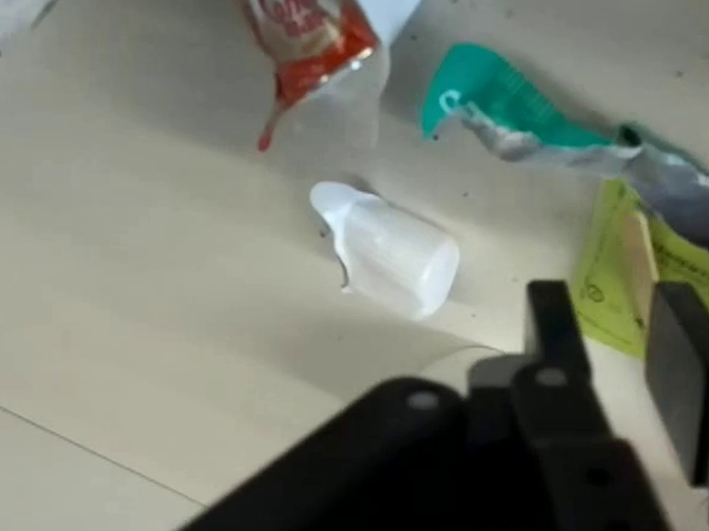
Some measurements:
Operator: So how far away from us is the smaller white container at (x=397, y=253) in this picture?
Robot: 9.3 inches
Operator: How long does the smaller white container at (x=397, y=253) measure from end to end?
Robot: 1.5 inches
